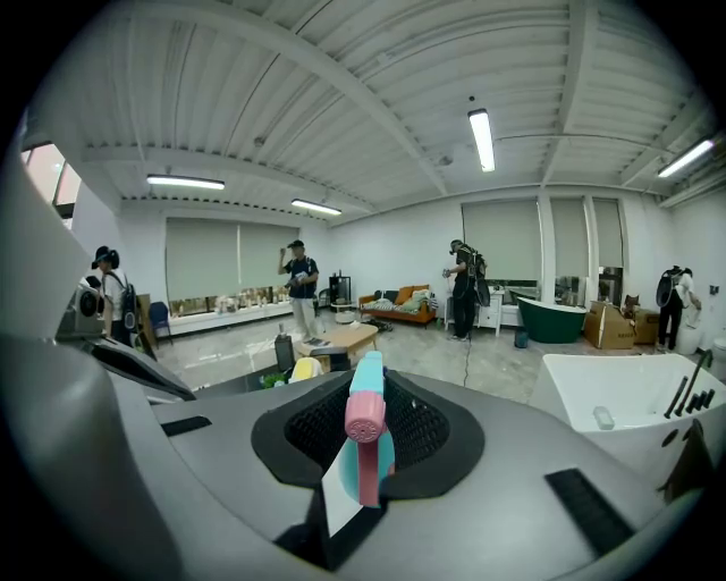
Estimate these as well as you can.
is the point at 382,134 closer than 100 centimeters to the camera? No
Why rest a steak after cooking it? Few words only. So it keeps its juices
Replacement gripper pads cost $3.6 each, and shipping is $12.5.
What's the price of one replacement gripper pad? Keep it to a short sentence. One replacement gripper pad costs $3.6.
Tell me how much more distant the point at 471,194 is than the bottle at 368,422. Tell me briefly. Roughly 291 centimeters farther from the camera.
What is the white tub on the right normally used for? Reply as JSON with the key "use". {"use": "bathing"}
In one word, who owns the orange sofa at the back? Unknown
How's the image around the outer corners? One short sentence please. The corners are black because of the round fisheye view.
